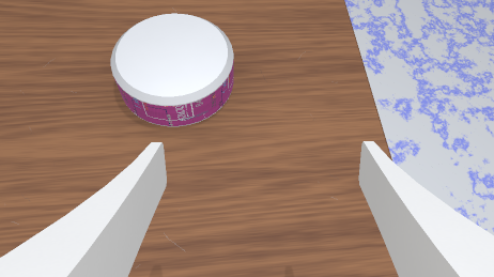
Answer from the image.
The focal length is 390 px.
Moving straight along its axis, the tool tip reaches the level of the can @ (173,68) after 142 mm.
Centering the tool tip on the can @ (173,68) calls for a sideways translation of 61 mm to the left.
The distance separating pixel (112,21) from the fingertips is 257 mm.
